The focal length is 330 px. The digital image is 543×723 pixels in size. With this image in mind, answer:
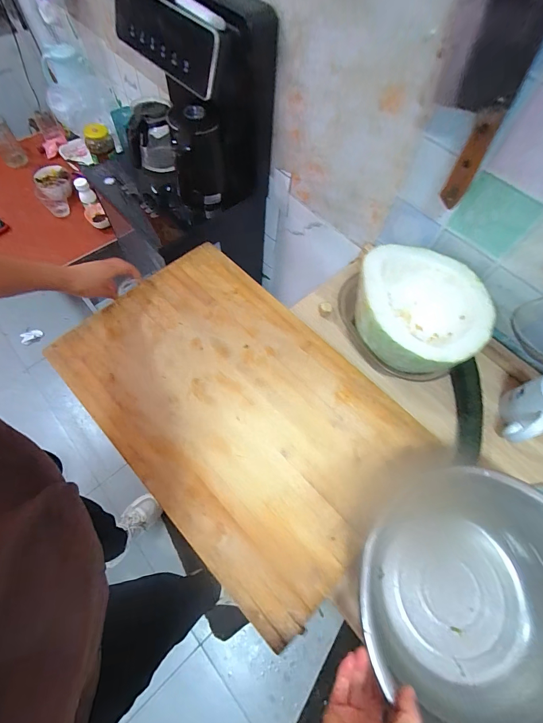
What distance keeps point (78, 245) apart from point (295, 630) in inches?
46.79

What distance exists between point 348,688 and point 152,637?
0.39 metres

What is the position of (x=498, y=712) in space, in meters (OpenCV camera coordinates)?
(0.248, 0.384, 0.368)

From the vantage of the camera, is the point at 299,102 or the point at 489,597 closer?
the point at 489,597

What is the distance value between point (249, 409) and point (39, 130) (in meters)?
1.51

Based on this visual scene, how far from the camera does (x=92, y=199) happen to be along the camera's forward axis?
3.329ft

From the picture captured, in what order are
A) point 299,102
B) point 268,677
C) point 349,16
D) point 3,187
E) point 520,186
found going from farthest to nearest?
point 3,187, point 268,677, point 299,102, point 349,16, point 520,186

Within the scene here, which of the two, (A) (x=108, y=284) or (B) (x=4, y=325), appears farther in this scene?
(B) (x=4, y=325)

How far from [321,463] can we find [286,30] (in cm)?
67.5

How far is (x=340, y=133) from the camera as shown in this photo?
0.58 m

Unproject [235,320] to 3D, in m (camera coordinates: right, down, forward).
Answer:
(-0.065, -0.074, 0.581)

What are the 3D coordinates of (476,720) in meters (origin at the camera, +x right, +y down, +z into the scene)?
(0.223, 0.390, 0.366)

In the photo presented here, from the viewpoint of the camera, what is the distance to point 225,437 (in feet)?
1.62

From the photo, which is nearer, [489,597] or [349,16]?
[489,597]

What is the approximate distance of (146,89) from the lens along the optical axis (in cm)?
92.1

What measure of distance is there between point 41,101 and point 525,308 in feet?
5.83

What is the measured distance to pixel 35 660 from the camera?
172 mm

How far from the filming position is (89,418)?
121.2cm

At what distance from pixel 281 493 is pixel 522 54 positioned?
57.5 centimetres

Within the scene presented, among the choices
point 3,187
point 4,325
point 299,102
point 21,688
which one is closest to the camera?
point 21,688

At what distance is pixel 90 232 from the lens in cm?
103.3

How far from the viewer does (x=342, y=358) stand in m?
0.57

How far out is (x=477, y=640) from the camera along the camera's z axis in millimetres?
410
